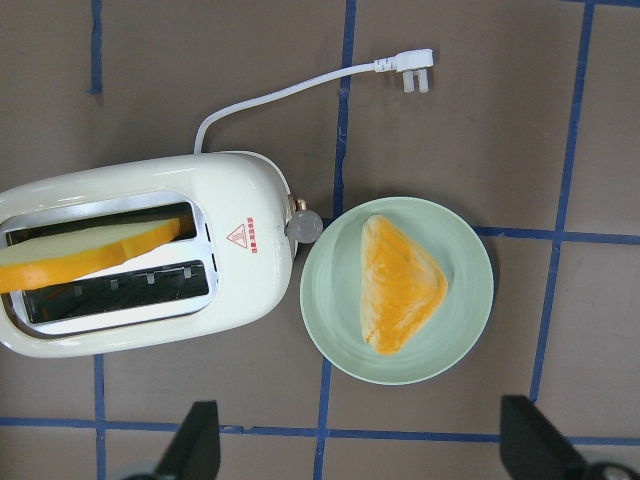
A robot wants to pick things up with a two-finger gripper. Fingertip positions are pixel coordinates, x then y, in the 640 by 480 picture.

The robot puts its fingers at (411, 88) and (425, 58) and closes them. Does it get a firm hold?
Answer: No

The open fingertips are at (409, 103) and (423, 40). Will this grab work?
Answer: Yes

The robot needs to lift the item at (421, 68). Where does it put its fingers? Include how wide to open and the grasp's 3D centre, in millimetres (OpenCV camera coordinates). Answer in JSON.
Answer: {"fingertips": [[395, 101], [399, 42]], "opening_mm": 56, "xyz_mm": [70, -162, 455]}

